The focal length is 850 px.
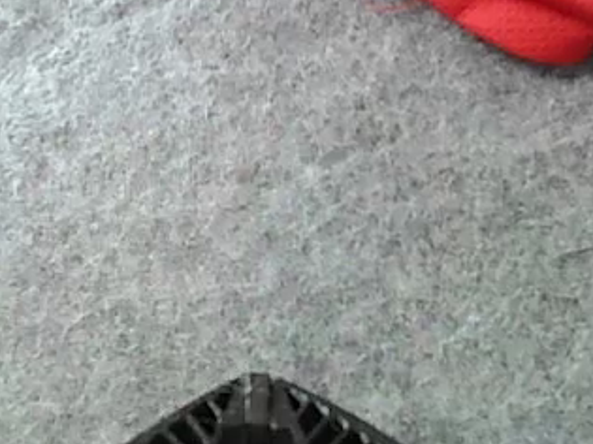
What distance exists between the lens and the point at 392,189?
152 millimetres

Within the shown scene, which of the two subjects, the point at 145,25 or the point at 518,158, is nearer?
the point at 518,158

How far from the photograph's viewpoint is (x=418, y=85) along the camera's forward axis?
15.5 cm

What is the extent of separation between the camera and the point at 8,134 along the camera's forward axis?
18.4 centimetres

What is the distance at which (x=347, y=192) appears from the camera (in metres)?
0.155

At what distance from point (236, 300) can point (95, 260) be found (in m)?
0.032

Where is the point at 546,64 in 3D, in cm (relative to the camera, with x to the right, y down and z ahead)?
(4.3, -2.7, 14.8)

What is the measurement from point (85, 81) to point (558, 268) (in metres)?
0.103

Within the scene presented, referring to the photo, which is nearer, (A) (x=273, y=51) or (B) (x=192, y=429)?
(B) (x=192, y=429)

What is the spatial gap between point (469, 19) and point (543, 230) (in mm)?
38

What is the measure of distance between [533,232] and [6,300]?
0.105 m

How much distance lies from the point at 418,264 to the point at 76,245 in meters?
0.070

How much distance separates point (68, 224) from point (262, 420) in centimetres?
7.5

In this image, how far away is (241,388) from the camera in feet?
0.422

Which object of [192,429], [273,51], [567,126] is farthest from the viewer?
[273,51]

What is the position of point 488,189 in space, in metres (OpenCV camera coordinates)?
(0.033, -0.006, 0.147)

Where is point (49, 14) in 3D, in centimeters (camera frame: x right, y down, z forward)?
(-5.3, -4.5, 18.8)

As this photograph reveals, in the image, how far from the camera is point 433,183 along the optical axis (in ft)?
0.492

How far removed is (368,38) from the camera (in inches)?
6.33

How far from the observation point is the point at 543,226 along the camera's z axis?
14.2cm

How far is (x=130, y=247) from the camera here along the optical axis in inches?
6.60

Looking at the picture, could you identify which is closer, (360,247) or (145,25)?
(360,247)

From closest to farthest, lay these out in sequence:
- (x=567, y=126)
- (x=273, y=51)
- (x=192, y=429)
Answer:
(x=192, y=429)
(x=567, y=126)
(x=273, y=51)
